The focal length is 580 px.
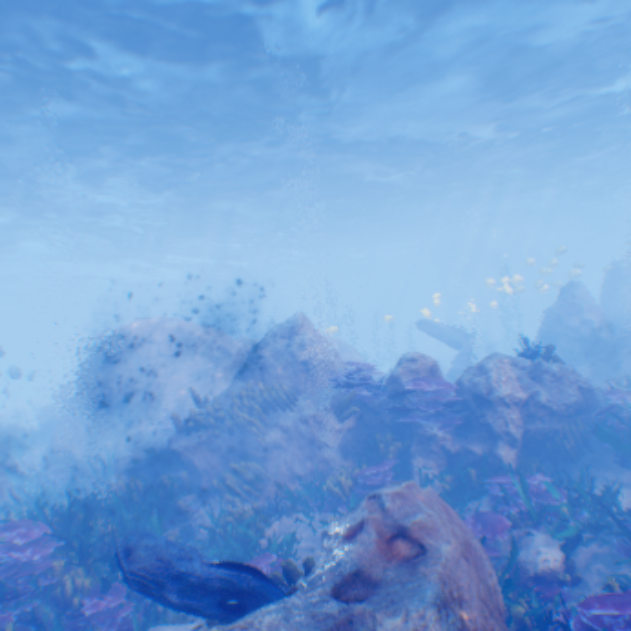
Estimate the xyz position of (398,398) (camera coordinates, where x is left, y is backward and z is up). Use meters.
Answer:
(-1.76, -12.22, -1.78)

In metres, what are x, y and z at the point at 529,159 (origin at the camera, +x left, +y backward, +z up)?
(-12.17, -33.44, 8.75)

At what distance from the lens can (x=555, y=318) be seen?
2325cm

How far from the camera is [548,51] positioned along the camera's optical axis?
20.1 meters

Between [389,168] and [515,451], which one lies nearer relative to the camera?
[515,451]

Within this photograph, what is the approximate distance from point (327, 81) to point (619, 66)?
433 inches

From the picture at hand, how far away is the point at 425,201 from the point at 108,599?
36395mm

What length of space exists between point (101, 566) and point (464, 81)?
64.6 feet

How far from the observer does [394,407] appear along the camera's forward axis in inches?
456

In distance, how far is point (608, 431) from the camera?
34.0ft

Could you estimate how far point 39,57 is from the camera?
16.8 meters

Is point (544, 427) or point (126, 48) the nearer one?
point (544, 427)

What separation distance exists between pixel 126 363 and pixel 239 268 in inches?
1695

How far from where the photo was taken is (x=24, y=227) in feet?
117

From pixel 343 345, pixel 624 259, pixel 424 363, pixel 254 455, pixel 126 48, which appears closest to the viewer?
pixel 424 363

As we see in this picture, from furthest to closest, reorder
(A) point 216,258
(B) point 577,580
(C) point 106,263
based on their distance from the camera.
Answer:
(A) point 216,258 → (C) point 106,263 → (B) point 577,580

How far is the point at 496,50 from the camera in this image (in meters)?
19.5

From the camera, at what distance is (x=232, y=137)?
973 inches

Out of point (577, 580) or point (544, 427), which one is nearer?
point (577, 580)

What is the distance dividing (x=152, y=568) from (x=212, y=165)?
23.7 metres

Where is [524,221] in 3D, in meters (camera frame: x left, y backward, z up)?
(-19.68, -55.16, 8.69)

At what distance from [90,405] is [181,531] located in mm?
12457

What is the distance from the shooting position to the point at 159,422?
19042 mm
